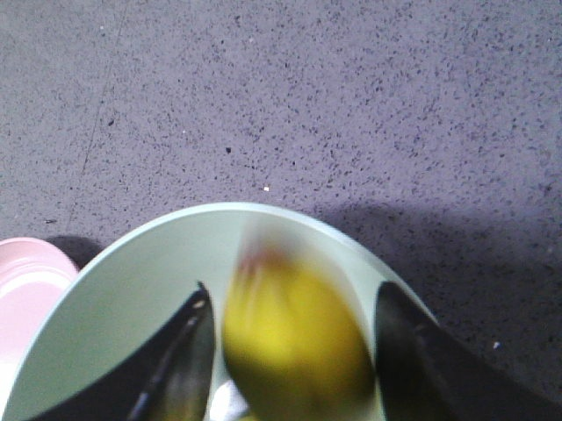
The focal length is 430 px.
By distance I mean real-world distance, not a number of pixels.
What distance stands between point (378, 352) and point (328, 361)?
0.052ft

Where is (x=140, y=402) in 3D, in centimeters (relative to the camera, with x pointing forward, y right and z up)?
(6.9, -2.3, -3.2)

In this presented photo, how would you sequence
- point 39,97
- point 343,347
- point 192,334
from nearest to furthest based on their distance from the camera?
point 192,334, point 343,347, point 39,97

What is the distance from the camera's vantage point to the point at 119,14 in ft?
1.449

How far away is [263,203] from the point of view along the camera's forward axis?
0.289 meters

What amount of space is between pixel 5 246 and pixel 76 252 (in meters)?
0.053

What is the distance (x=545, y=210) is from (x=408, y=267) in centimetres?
7.3

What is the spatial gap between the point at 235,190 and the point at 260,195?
20 millimetres

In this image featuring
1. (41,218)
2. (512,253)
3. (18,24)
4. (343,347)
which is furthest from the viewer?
(18,24)

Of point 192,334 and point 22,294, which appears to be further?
point 22,294

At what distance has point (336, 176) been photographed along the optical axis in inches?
10.76

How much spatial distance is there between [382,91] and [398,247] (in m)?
0.106

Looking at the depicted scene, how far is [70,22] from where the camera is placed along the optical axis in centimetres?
47.6

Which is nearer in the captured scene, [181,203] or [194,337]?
[194,337]

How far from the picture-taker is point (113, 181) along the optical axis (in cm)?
35.6

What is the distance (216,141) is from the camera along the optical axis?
325mm

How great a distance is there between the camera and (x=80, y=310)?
211mm

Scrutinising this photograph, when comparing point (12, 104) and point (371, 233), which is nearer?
point (371, 233)

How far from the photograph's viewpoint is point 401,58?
0.935 feet

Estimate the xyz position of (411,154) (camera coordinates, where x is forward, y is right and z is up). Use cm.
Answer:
(25.8, 7.6, 2.8)

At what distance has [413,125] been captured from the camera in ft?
0.866

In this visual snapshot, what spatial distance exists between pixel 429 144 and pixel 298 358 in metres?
0.177

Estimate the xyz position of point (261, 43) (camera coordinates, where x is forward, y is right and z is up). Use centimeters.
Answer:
(34.3, -1.9, 12.6)
